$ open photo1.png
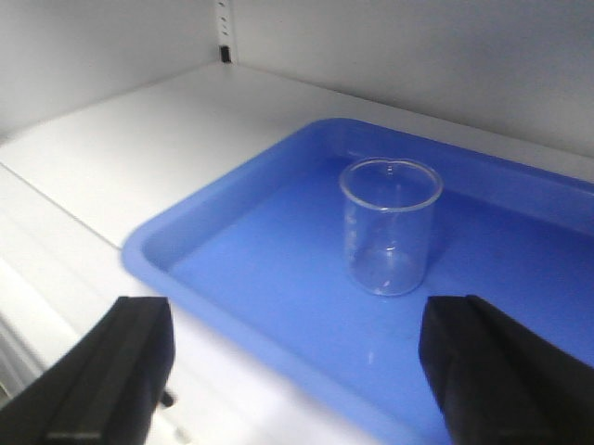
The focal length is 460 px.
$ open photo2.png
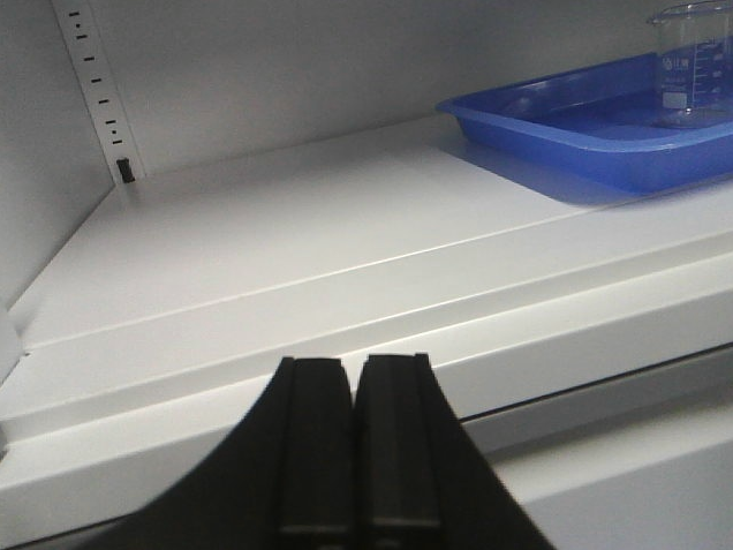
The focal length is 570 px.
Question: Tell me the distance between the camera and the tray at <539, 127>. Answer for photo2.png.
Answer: 33.5 centimeters

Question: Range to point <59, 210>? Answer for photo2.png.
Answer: 41.4 centimeters

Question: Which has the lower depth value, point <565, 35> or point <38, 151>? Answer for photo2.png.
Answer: Point <38, 151>

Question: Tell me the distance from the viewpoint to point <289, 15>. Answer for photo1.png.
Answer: 59.0 centimeters

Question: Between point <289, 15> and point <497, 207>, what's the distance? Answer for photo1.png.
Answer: 37.4 centimeters

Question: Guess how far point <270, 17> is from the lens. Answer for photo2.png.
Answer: 54.9 centimeters

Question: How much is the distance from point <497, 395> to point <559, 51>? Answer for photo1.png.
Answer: 43.1 centimeters

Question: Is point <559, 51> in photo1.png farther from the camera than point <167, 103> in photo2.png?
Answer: No

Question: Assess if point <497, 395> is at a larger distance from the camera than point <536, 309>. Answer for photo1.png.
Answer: No

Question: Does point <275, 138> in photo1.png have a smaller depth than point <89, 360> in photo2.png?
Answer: No

